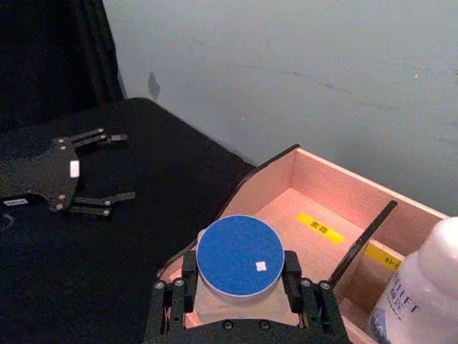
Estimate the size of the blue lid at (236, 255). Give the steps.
Physical size ≈ 4.4 cm
Endpoints: (196, 255), (283, 255)
Size in pixels = 283 - 196 = 87 px
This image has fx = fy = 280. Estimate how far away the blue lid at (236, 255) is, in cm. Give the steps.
Distance from the camera = focal length * physical size / size in pixels = 280 * 4.4 / 87 = 14.2 cm
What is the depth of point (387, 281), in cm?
21.9
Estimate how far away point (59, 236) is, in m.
0.39
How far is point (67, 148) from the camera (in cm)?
29.5
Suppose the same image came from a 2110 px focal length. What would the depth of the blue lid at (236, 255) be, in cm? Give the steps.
Distance from the camera = focal length * physical size / size in pixels = 2110 * 4.4 / 87 = 106.7 cm
